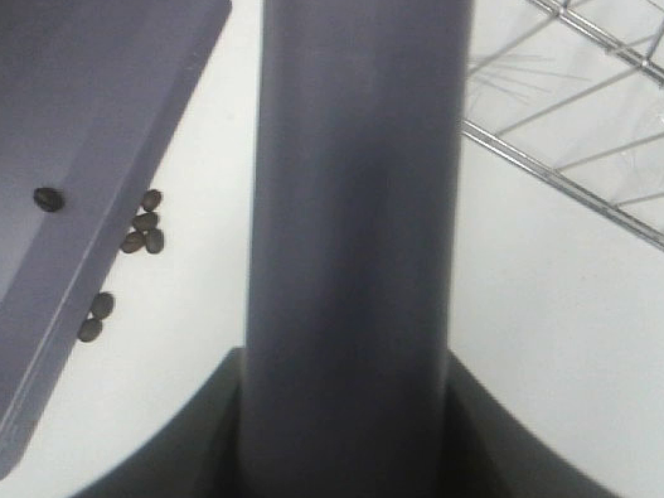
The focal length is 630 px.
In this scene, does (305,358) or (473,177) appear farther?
(473,177)

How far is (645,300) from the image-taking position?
1.105 feet

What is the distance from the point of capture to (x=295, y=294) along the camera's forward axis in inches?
3.72

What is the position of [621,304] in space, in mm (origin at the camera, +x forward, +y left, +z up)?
(333, -152, -29)

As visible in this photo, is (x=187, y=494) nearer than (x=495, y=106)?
Yes

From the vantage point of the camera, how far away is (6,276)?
25.8 cm

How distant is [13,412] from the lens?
25.8 centimetres

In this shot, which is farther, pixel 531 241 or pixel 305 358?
pixel 531 241

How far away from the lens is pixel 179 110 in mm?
277

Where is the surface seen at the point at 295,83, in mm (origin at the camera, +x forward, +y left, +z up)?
(91, 5, 24)

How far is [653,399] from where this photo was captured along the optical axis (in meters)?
0.336

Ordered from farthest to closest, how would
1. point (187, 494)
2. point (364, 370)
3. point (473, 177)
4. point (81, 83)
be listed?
point (473, 177)
point (81, 83)
point (364, 370)
point (187, 494)

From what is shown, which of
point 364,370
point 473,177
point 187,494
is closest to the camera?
point 187,494

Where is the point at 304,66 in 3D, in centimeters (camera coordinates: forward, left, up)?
(9.0, 0.4, 2.6)

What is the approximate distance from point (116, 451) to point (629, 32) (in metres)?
0.333

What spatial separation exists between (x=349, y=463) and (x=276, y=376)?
0.017 metres

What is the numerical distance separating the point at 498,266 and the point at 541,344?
4.5 centimetres

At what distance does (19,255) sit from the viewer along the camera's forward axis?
259 mm

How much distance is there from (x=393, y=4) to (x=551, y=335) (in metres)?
0.268

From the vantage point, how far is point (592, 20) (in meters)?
0.338

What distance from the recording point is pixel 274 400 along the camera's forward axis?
0.096 m

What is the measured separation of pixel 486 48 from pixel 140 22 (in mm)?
170

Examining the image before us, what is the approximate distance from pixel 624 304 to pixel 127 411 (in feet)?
0.822
